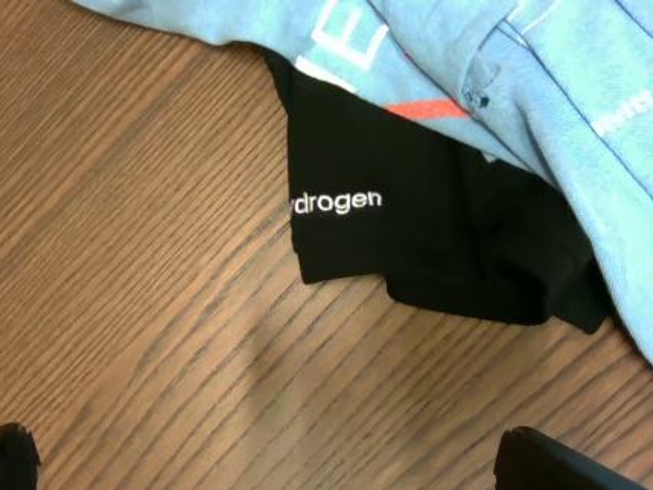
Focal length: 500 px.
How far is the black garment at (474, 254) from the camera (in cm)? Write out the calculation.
Actual size ≈ 14.7 cm
Opposite edges: (290, 168), (605, 316)
Apparent size = √((605 - 290)² + (316 - 168)²) = 348 px
Depth = focal length · actual size / apparent size = 500 · 14.7 / 348 = 21.1 cm
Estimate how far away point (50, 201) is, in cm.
26.0
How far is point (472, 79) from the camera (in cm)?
19.8
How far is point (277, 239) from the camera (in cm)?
23.8
